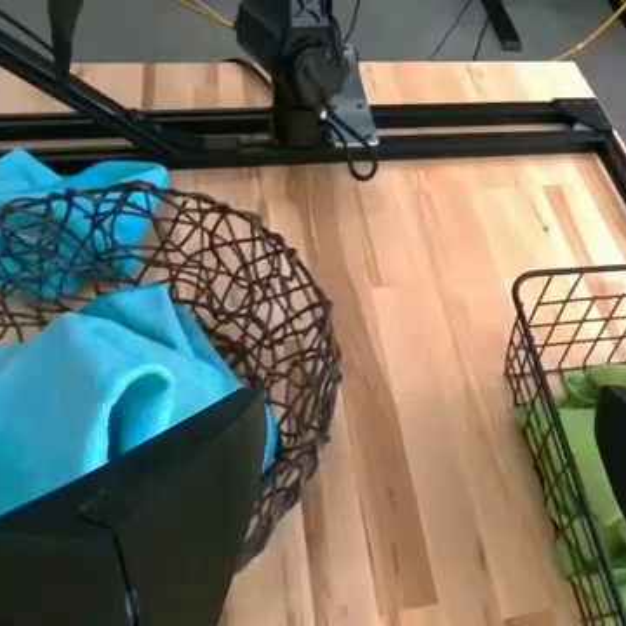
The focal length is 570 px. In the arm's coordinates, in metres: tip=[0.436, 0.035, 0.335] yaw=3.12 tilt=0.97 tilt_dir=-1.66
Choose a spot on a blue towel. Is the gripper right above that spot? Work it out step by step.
Blue towel: pixel (37, 407)
Spot straight below the gripper: (352, 624)
Error right in the picture ≈ -0.180 m
Error up in the picture ≈ 0.083 m
Picture right, in the arm's axes = (cos(yaw), sin(yaw)) = (cos(3.12), sin(3.12)) = (-1.000, 0.022)
Picture up, in the arm's axes = (-sin(yaw), cos(yaw)) = (-0.022, -1.000)
Move = error right × picture right + error up × picture up = -0.180 × (-1.000, 0.022) + 0.083 × (-0.022, -1.000) = (0.178, -0.087) m
Target = tip + move = (0.436, 0.035) + (0.178, -0.087) = (0.614, -0.052) m
Distance to move = √(0.178² + (-0.087)²) = 0.198 m
Lined up (within 0.02 m)? 0.198 ≥ 0.02, so no
